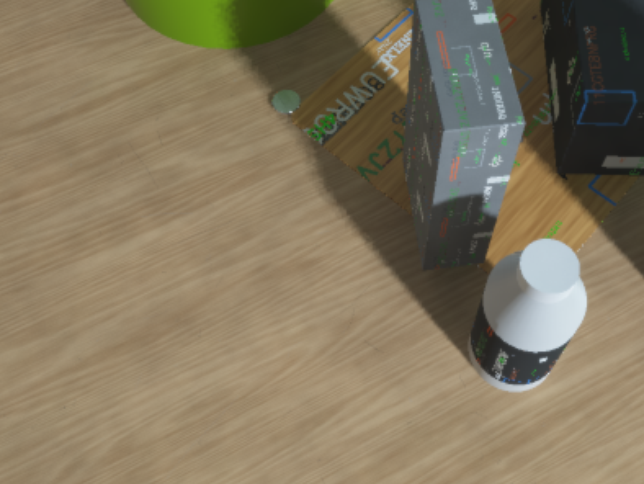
> which one closer to camera, the surface at (358, 380) or the surface at (453, 102)?
(A) the surface at (358, 380)
(B) the surface at (453, 102)
(B)
> What is the depth value of the box seen at (612, 49)?
(A) 26.8 centimeters
(B) 53.3 centimeters
(B)
> How far is the surface at (409, 108) away from the box seen at (612, 49)?
(A) 13.6 centimeters
(B) 45.9 centimeters
(C) 25.0 centimeters
(A)
> Where along the depth axis is the surface at (409, 108), counting from the camera?
(A) 53.5 centimeters
(B) 33.6 centimeters
(A)
> Give me the direct distance from the surface at (221, 38) to the surface at (260, 40).
(A) 14.7 centimeters
(B) 6.7 centimeters
(C) 1.4 centimeters
(D) 3.0 centimeters
(D)
